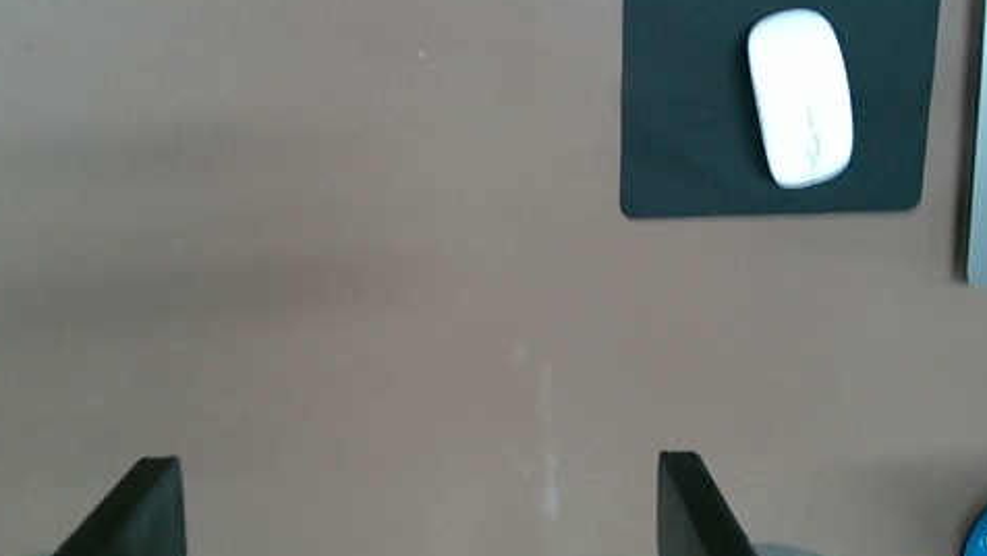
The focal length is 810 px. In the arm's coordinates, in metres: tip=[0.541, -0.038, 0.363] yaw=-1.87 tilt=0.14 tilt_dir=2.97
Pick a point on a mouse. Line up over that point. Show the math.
Mouse: pixel (801, 98)
Spot straight below the gripper: (448, 131)
Gap right in the picture ~ 0.229 m
Gap up in the picture ~ 0.017 m
Picture right, in the arm's axes = (cos(yaw), sin(yaw)) = (cos(-1.87), sin(-1.87)) = (-0.295, -0.956)
Picture up, in the arm's axes = (-sin(yaw), cos(yaw)) = (0.956, -0.295)
Move = gap right * picture right + gap up * picture up = 0.229 * (-0.295, -0.956) + 0.017 * (0.956, -0.295) = (-0.051, -0.224) m
Target = tip + move = (0.541, -0.038) + (-0.051, -0.224) = (0.490, -0.262) m
Distance to move = sqrt((-0.051)**2 + (-0.224)**2) = 0.230 m
Lined up already (within 0.02 m)? 0.230 >= 0.02, so no
